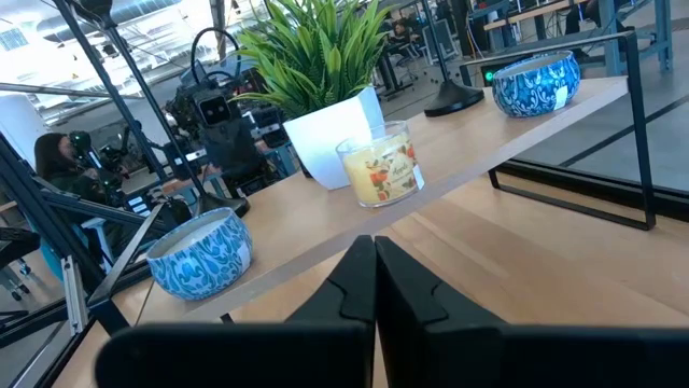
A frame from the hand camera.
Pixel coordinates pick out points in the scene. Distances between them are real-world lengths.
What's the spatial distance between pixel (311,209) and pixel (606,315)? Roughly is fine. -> around 240 millimeters
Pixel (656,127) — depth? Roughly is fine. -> around 2165 millimeters
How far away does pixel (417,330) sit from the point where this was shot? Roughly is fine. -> around 63 millimeters
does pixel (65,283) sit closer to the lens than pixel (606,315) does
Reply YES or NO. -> NO
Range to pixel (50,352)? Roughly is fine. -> around 532 millimeters
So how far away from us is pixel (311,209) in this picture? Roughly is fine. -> around 280 millimeters
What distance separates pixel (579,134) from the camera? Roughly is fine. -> around 2477 millimeters
